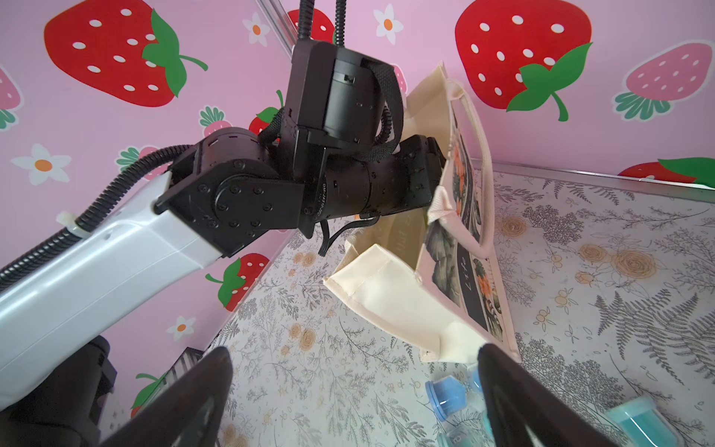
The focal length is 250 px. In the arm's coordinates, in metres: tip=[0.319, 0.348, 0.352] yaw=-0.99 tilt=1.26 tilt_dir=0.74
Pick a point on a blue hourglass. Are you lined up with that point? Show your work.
Blue hourglass: pixel (444, 394)
Going straight down, the gripper lands at: (475, 442)
Gap right in the picture ~ -0.022 m
Gap up in the picture ~ 0.045 m
Picture right, in the arm's axes = (cos(yaw), sin(yaw)) = (cos(-0.99), sin(-0.99)) = (0.549, -0.836)
Picture up, in the arm's axes = (-sin(yaw), cos(yaw)) = (0.836, 0.549)
Move = gap right * picture right + gap up * picture up = -0.022 * (0.549, -0.836) + 0.045 * (0.836, 0.549) = (0.026, 0.043) m
New position = tip + move = (0.319, 0.348) + (0.026, 0.043) = (0.345, 0.391) m
Length of the move = sqrt(0.026**2 + 0.043**2) = 0.050 m
Lined up (within 0.02 m)? 0.050 >= 0.02, so no
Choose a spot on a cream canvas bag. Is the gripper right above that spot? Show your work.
Cream canvas bag: pixel (391, 293)
Going straight down, the gripper lands at: (475, 442)
Gap right in the picture ~ -0.027 m
Gap up in the picture ~ 0.100 m
Picture right, in the arm's axes = (cos(yaw), sin(yaw)) = (cos(-0.99), sin(-0.99)) = (0.549, -0.836)
Picture up, in the arm's axes = (-sin(yaw), cos(yaw)) = (0.836, 0.549)
Move = gap right * picture right + gap up * picture up = -0.027 * (0.549, -0.836) + 0.100 * (0.836, 0.549) = (0.069, 0.077) m
New position = tip + move = (0.319, 0.348) + (0.069, 0.077) = (0.388, 0.425) m
Length of the move = sqrt(0.069**2 + 0.077**2) = 0.103 m
Lined up (within 0.02 m)? 0.103 >= 0.02, so no
